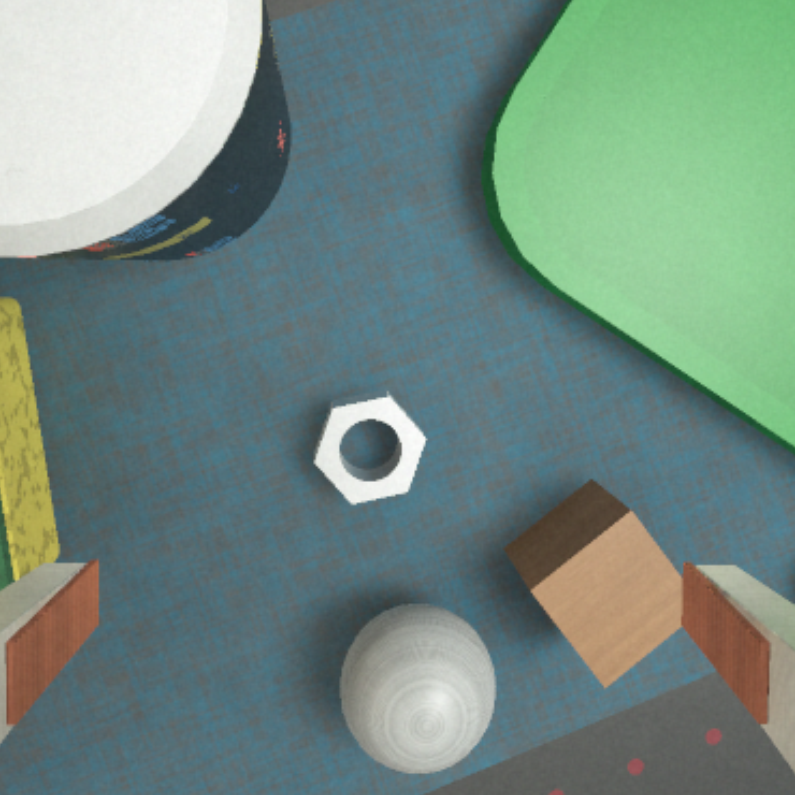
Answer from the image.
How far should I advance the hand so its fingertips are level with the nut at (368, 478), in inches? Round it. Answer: 3
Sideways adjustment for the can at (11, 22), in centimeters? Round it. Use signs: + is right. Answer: -5
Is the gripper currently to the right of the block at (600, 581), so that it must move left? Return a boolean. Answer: False
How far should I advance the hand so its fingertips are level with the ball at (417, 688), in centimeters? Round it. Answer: 6
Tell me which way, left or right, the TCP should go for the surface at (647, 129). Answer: right
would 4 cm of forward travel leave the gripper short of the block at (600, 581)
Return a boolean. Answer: True
